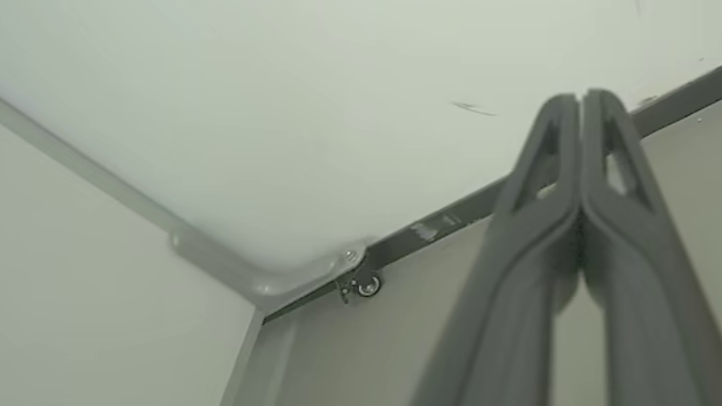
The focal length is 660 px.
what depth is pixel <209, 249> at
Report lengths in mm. 1168
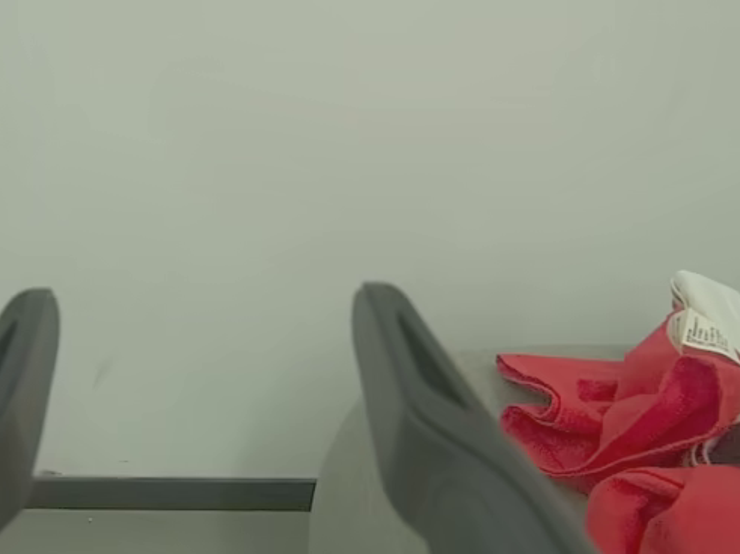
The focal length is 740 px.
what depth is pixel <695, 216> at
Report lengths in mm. 814
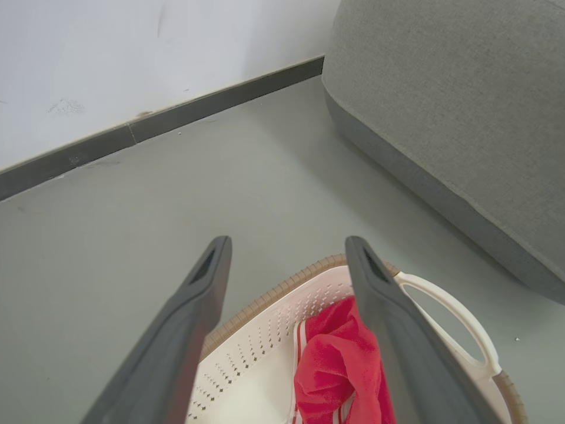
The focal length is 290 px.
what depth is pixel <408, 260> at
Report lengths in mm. 487
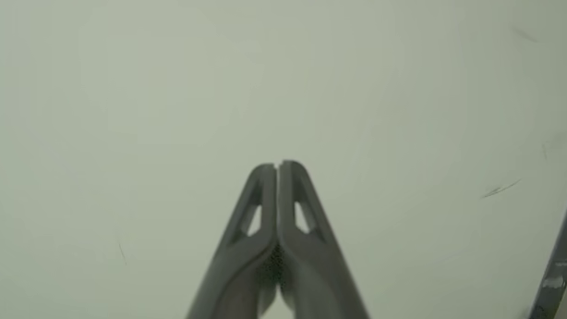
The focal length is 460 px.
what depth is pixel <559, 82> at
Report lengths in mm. 732
